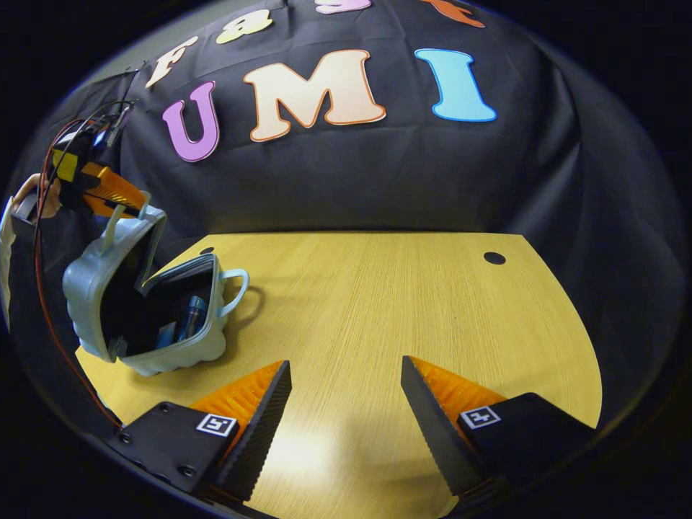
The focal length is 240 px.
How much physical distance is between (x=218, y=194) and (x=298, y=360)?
2.221ft

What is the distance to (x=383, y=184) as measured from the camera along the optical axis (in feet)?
1.99

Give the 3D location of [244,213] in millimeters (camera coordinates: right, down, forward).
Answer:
(-352, -182, 736)

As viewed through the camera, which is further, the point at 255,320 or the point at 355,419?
the point at 255,320

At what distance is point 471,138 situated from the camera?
0.47 meters

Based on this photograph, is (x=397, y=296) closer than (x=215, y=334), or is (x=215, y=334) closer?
(x=215, y=334)

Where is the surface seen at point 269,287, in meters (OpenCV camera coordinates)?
(-0.173, 0.071, 0.505)

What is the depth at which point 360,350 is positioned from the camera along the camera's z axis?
13.29 inches

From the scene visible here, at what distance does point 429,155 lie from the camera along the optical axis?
52.7 cm

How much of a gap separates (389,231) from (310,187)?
281 millimetres

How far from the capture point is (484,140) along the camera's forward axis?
1.523ft

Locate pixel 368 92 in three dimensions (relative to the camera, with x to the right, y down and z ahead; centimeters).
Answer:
(6.1, -49.1, 45.2)

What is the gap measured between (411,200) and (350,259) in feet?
0.86

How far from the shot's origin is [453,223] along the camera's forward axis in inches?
25.36

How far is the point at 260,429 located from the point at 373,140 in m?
0.65

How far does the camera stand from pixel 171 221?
2.644 feet

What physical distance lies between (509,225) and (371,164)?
1.586 feet

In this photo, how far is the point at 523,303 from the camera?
36.5cm

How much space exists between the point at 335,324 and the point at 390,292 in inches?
5.40

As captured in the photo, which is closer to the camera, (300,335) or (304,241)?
(300,335)

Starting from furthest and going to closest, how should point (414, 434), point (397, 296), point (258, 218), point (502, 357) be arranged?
point (258, 218) → point (397, 296) → point (502, 357) → point (414, 434)

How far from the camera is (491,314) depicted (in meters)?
0.36

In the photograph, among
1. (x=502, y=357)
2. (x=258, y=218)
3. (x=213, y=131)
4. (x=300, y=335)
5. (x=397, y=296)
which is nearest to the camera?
(x=502, y=357)
